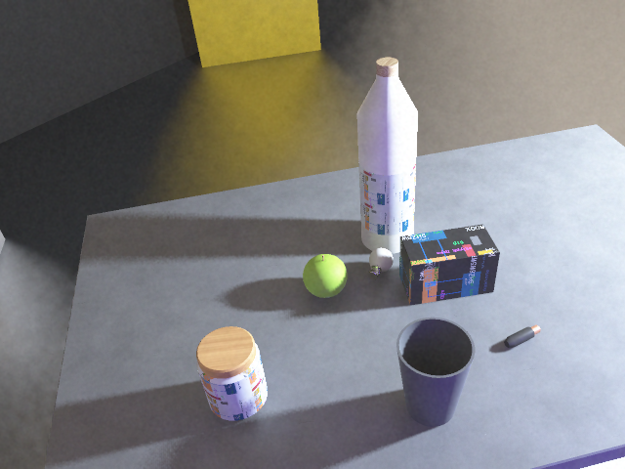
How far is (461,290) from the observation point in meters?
0.844

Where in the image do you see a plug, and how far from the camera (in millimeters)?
(521, 336), 768 millimeters

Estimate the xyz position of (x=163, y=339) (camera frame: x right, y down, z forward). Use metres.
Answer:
(-0.216, 0.152, 0.840)

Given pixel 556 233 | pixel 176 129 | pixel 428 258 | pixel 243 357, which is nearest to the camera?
pixel 243 357

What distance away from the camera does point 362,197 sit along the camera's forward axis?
903mm

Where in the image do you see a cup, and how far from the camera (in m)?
[434, 357], 0.708 m

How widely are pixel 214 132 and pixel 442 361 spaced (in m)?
2.132

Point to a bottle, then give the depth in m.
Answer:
(387, 159), 0.828 m

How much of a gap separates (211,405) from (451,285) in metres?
0.375

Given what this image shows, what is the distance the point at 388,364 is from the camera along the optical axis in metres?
0.770

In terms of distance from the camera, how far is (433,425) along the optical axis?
69.0 centimetres

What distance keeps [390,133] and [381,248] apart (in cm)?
19.1

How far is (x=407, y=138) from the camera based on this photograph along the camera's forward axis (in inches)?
32.09

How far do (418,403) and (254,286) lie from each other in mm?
346

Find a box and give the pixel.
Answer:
[447, 264]

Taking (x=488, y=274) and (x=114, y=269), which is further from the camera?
(x=114, y=269)

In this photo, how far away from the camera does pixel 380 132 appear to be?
80.3 centimetres

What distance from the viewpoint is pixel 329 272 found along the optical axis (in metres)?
0.838

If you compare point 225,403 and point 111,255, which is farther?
point 111,255

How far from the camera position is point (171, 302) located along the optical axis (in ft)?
2.946

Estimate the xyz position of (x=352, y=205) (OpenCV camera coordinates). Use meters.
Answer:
(0.073, -0.053, 1.054)
